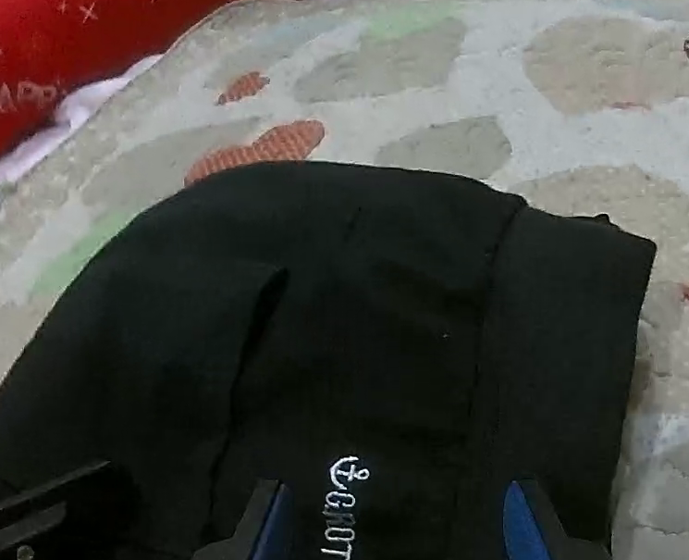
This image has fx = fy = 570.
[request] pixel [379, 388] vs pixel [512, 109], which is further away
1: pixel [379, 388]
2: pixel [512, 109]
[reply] 2
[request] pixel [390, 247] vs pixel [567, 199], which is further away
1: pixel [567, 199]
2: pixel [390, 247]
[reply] 1
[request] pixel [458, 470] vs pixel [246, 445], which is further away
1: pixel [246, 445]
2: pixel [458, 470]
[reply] 1
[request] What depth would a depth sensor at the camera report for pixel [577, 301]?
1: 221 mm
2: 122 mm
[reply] 2
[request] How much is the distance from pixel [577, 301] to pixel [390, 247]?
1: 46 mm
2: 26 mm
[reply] 1
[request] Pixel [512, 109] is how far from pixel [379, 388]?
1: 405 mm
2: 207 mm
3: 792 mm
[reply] 2
